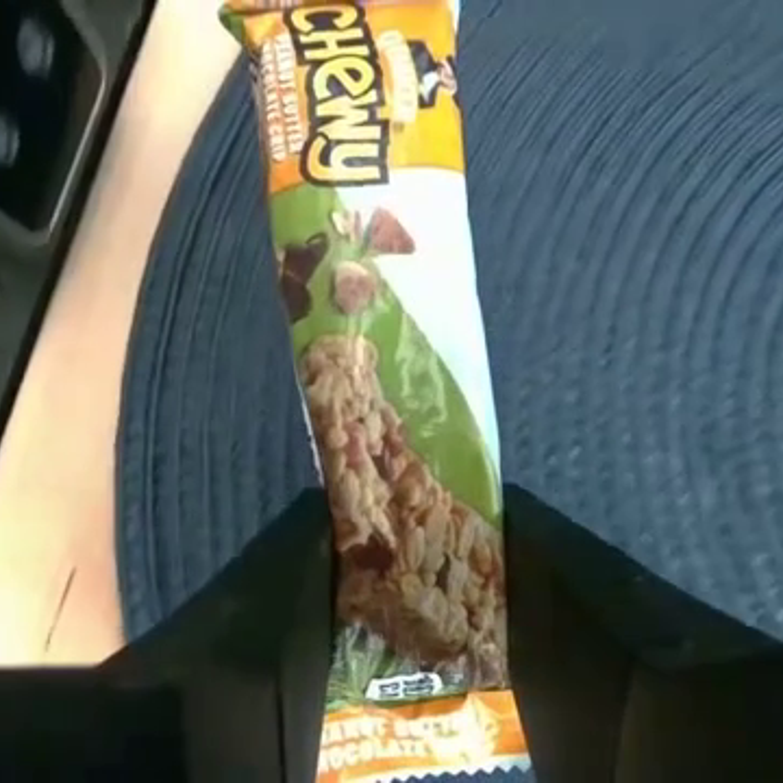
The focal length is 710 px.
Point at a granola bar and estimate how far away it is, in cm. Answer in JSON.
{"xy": [383, 373], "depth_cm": 9.1}
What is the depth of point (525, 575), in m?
0.081
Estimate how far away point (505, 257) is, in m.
0.142
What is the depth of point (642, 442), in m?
0.136
